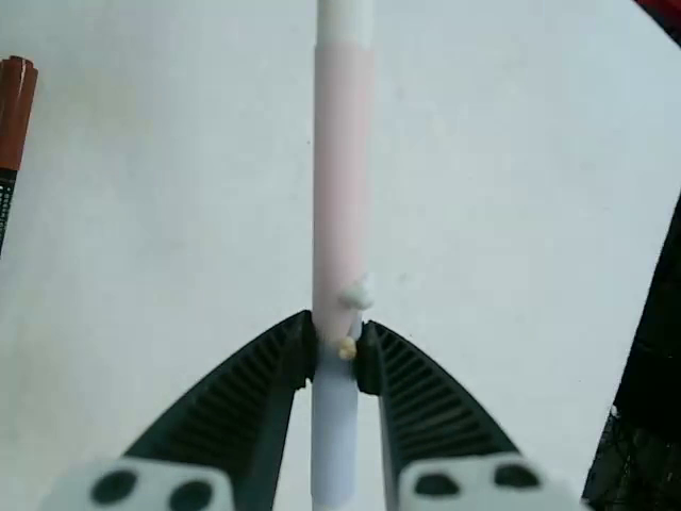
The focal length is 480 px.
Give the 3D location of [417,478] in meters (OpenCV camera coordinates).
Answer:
(0.011, 0.036, 0.077)

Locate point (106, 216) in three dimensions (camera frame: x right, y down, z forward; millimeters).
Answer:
(-106, -17, 208)

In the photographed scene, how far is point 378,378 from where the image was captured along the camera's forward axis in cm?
10.9

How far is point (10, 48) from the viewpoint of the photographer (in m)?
0.184

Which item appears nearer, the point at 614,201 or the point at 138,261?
the point at 138,261

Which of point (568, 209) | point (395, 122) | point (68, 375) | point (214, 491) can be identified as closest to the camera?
point (214, 491)

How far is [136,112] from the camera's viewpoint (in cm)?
20.9

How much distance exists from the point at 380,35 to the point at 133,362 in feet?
0.677

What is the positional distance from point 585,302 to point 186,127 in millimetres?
302

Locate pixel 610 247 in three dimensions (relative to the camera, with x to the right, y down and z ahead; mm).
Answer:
(197, -6, 366)

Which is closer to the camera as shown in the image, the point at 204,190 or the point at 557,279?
the point at 204,190

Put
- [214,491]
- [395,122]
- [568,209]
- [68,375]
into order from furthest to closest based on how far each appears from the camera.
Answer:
1. [568,209]
2. [395,122]
3. [68,375]
4. [214,491]

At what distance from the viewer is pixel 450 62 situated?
11.11 inches

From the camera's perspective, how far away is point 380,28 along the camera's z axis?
0.258 meters

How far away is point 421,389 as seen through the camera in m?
0.101

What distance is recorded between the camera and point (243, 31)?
0.225 meters

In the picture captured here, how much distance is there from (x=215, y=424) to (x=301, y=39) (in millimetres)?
204

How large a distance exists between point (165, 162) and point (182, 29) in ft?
0.193

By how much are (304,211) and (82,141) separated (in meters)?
0.104

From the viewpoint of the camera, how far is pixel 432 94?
10.99 inches

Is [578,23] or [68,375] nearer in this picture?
[68,375]

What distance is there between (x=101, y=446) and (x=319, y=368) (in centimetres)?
14.6

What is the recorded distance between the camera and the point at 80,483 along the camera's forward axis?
0.232 ft
